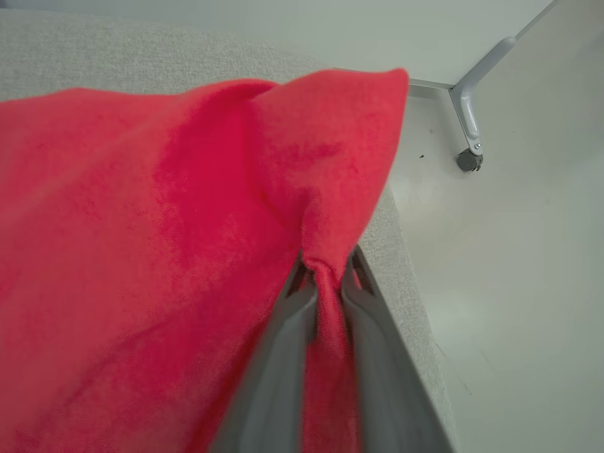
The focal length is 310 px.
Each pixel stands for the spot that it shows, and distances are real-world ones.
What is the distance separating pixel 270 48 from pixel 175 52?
0.083m

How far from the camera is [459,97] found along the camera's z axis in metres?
0.733

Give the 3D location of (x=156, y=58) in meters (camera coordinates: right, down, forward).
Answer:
(-0.093, -0.108, 0.200)

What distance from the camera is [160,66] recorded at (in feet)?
0.650

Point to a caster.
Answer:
(469, 161)

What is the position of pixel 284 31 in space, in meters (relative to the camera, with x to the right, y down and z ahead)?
(-0.030, -0.347, 0.549)

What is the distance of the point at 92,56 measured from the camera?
0.601 feet

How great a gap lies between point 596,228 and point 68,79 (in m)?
1.079

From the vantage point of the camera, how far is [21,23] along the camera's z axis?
6.99 inches

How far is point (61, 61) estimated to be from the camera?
0.575ft

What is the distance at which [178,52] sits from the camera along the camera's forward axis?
0.691 ft

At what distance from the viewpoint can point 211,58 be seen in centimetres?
22.2

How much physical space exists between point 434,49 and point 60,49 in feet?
2.168

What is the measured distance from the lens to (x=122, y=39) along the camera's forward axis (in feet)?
0.645

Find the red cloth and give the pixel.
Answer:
[104,251]
